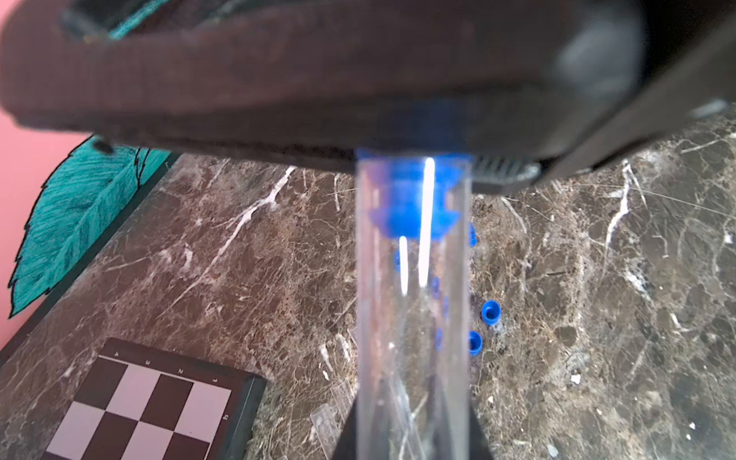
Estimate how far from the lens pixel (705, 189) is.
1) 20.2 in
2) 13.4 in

2

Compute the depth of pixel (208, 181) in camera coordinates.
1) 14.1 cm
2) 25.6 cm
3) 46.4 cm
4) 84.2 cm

3

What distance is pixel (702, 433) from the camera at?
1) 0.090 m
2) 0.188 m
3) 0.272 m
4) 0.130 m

3

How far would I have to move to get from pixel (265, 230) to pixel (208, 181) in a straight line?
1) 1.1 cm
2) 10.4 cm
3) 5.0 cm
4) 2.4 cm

2

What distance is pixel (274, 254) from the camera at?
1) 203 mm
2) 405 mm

2

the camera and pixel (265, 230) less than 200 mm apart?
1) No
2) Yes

1

